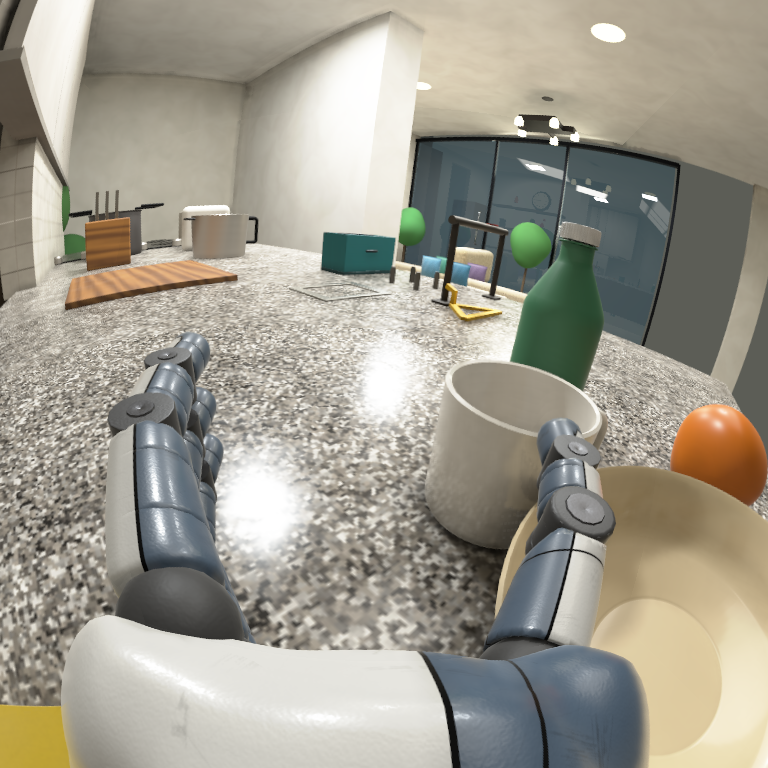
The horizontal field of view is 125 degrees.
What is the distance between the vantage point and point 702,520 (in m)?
0.175

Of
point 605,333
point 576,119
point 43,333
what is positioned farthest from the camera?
point 576,119

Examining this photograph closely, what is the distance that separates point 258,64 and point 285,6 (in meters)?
1.370

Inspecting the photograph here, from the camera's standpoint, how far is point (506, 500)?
190mm

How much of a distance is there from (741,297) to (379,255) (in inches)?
194.98

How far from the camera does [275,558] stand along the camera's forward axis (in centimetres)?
18.9

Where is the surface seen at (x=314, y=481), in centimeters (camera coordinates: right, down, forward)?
(-5.3, 7.4, 25.8)

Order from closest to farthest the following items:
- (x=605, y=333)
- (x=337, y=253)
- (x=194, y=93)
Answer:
(x=605, y=333) → (x=337, y=253) → (x=194, y=93)

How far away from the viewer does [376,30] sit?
1.794 meters

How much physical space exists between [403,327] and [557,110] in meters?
4.490

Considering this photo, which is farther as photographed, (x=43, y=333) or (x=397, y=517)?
(x=43, y=333)

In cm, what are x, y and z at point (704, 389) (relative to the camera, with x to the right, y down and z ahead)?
(75.5, 1.3, 59.0)

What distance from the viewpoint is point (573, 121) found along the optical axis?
10.424 ft

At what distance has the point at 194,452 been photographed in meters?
0.098

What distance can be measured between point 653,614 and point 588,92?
13.909 ft

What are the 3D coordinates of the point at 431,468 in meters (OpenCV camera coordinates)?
(0.033, 0.058, 0.238)

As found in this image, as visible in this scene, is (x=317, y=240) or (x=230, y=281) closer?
(x=230, y=281)

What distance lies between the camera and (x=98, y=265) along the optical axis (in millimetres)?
1143

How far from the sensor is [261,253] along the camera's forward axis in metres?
1.629

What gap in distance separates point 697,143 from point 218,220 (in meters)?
4.821

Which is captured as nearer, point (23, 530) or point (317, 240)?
point (23, 530)

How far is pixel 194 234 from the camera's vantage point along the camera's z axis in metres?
1.330

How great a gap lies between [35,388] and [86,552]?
1.031 ft
